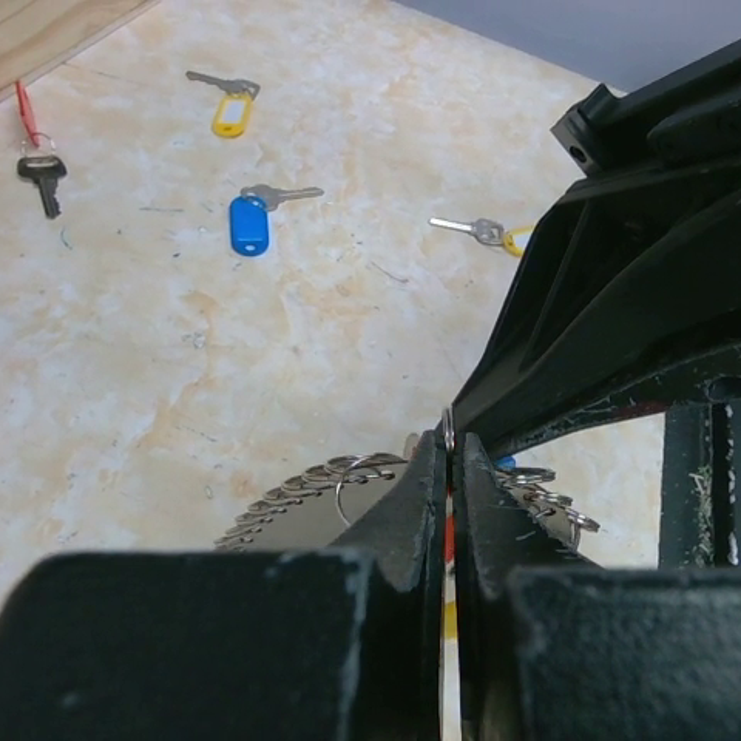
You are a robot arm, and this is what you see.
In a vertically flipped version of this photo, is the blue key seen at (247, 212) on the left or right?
left
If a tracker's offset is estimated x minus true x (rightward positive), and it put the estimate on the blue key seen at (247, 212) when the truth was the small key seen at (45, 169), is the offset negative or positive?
positive
